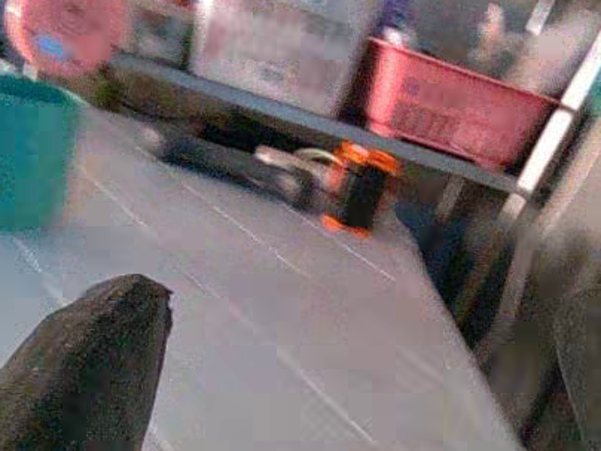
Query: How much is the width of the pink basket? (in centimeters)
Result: 11.9 centimeters.
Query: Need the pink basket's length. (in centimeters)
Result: 26.3 centimeters.
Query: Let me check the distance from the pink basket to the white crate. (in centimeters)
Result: 27.4 centimeters.
